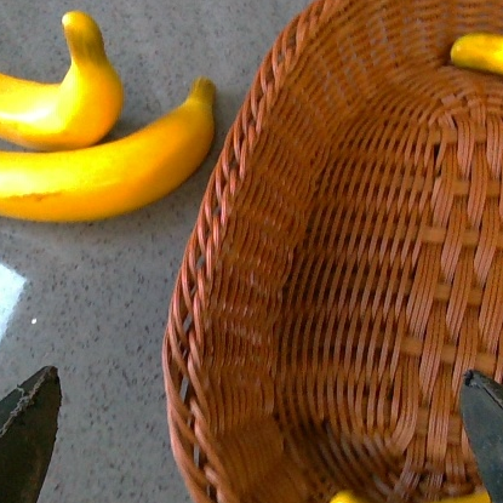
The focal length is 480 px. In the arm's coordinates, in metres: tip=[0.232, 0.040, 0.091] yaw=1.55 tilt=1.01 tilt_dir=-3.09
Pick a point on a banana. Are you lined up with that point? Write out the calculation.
Banana: at (95, 183)
Spot straight below the gripper: (270, 456)
Error right in the picture ≈ -0.090 m
Error up in the picture ≈ 0.139 m
Picture right, in the arm's axes = (cos(yaw), sin(yaw)) = (cos(1.55), sin(1.55)) = (0.021, 1.000)
Picture up, in the arm's axes = (-sin(yaw), cos(yaw)) = (-1.000, 0.021)
Move = error right · picture right + error up · picture up = -0.090 · (0.021, 1.000) + 0.139 · (-1.000, 0.021) = (-0.141, -0.087) m
Goal = tip + move = (0.232, 0.040) + (-0.141, -0.087) = (0.091, -0.047) m
Distance to move = √((-0.141)² + (-0.087)²) = 0.166 m
Lined up (within 0.02 m)? 0.166 ≥ 0.02, so no
